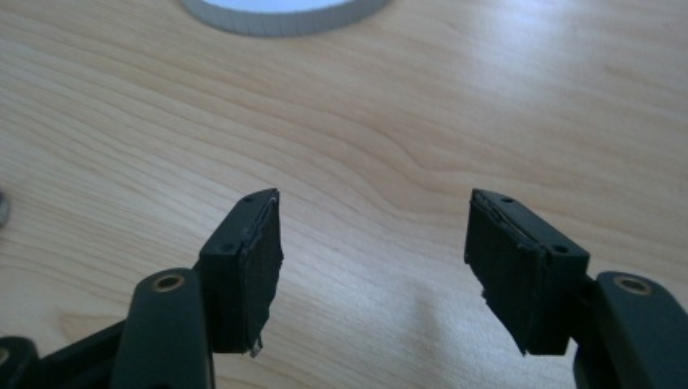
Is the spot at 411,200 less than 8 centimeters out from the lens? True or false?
False
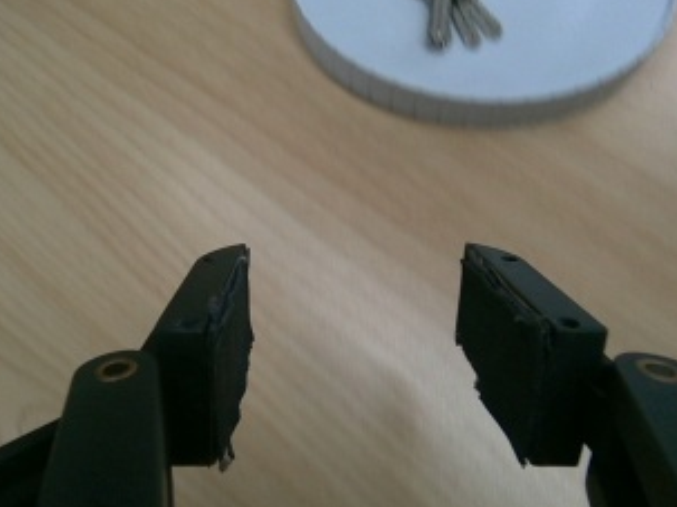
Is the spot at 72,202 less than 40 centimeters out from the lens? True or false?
True
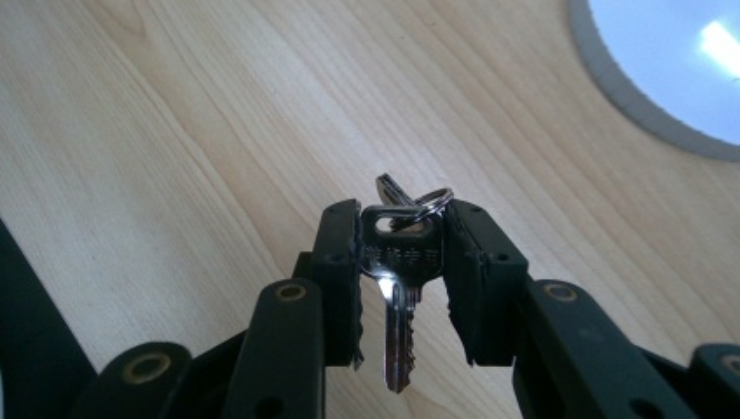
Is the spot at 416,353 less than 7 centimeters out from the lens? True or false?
False
